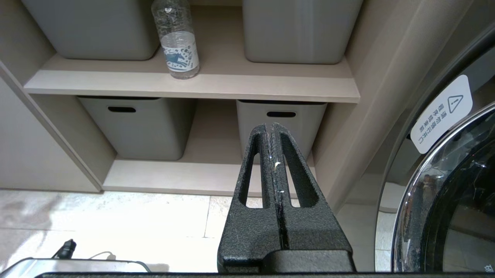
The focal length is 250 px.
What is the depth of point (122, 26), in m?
0.537
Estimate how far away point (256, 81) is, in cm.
56.6
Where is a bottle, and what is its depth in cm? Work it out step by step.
Position in the image: (179, 61)
Edges: (160, 41), (194, 35)
Size in pixels = √((194 - 160)² + (41 - 35)²) = 35 px
Actual size ≈ 6.7 cm
Distance from the camera = focal length · actual size / size in pixels = 250 · 6.7 / 35 = 47.9 cm
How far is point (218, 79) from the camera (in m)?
0.570
